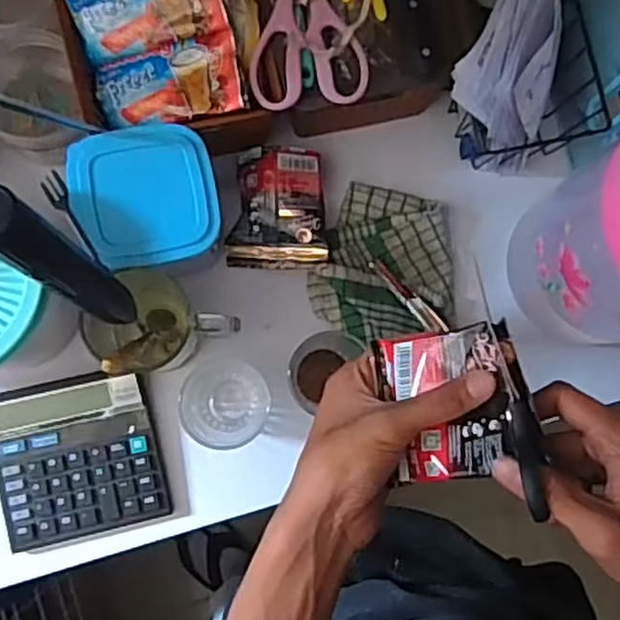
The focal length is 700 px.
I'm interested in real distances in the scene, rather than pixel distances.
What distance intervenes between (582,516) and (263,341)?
1.124 feet

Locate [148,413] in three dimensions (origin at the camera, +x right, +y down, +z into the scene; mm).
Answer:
(-135, 88, 599)

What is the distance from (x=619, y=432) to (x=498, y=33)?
31.8 cm

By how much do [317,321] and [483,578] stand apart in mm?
250

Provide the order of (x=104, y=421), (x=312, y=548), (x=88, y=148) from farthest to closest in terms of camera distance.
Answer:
(x=104, y=421), (x=88, y=148), (x=312, y=548)

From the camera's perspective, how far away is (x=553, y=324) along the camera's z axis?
61.3 cm

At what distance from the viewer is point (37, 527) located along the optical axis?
581mm

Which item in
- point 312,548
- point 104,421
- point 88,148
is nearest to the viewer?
point 312,548

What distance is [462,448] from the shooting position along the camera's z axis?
38.1 centimetres

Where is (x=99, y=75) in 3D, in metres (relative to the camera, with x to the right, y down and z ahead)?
(-0.159, -0.178, 0.551)

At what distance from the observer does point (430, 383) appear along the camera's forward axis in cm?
40.3

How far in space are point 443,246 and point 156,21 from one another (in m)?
0.29

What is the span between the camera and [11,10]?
61.8cm

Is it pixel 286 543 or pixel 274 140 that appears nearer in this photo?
pixel 286 543

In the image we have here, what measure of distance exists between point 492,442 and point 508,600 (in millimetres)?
171

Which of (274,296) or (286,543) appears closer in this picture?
(286,543)

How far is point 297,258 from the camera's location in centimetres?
60.5

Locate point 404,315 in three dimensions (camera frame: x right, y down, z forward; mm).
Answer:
(82, 5, 604)

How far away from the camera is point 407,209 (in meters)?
0.63

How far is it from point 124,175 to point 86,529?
28.8 cm

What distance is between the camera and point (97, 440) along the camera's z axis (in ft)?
1.93

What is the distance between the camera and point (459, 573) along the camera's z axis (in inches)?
19.63

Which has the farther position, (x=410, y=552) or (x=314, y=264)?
(x=314, y=264)
